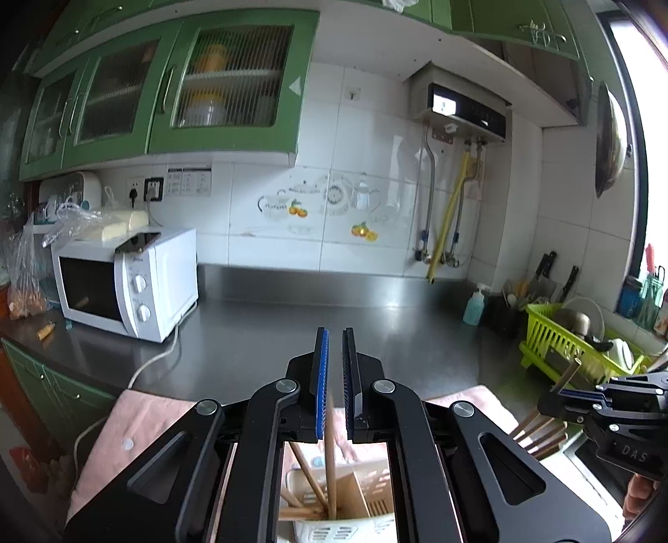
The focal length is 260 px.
Query: I'd like the distance from the camera to the surface at (136, 317). Measure in m.
Result: I'd estimate 0.49 m.
Query: What's the camera depth reading for the surface at (323, 255) (m)?
Result: Somewhere near 0.92 m.
Query: Checking: how far is the surface at (304, 293) from the surface at (323, 255) (m)?
Result: My estimate is 0.15 m.
Query: Give an estimate of the distance between the surface at (298, 234) and the surface at (466, 156). Measure in m.
Result: roughly 0.71 m
Query: Range to the surface at (470, 270) (m)?
Result: About 1.02 m from the camera.
Query: What's the range from the camera to the surface at (466, 156) (m)?
Result: The depth is 0.83 m.
Query: Checking: how far is the surface at (470, 270) from the surface at (136, 317) (m)?
Result: About 1.21 m, straight-line.
Query: Camera distance of the surface at (304, 293) (m)?
Result: The surface at (304, 293) sits about 0.93 m away.
